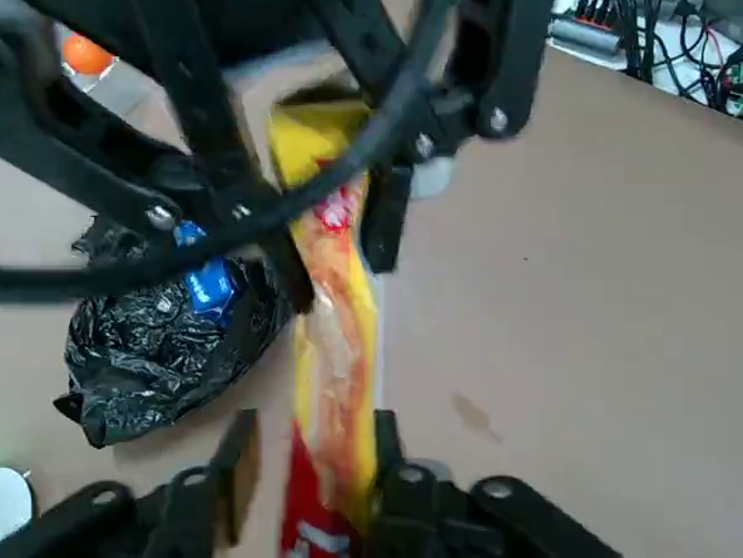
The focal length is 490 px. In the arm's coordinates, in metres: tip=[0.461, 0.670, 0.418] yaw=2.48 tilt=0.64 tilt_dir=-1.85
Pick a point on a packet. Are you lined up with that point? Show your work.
Packet: pixel (331, 334)
Where the gripper would land if lowered vertically: (443, 481)
Offset right in the picture ≈ 0.021 m (measured in the arm's xy plane; from this camera angle, the point appears left of the landing spot)
Offset up in the picture ≈ 0.012 m
Picture right, in the arm's axes = (cos(yaw), sin(yaw)) = (cos(2.48), sin(2.48)) = (-0.789, 0.614)
Picture up, in the arm's axes = (-sin(yaw), cos(yaw)) = (-0.614, -0.789)
Move = offset right · picture right + offset up · picture up = 0.021 · (-0.789, 0.614) + 0.012 · (-0.614, -0.789) = (-0.024, 0.003) m
Goal = tip + move = (0.461, 0.670) + (-0.024, 0.003) = (0.437, 0.673) m
Length of the move = √((-0.024)² + 0.003²) = 0.024 m
Lined up (within 0.02 m)? 0.024 ≥ 0.02, so no
